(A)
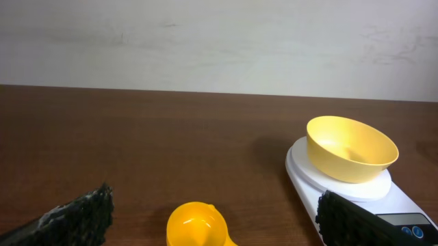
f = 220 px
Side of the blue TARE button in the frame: right.
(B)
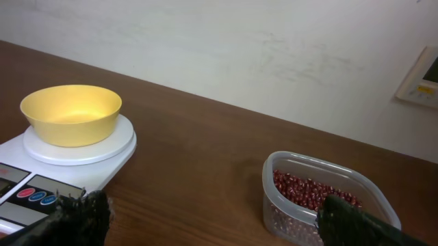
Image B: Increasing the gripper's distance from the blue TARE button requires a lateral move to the right.
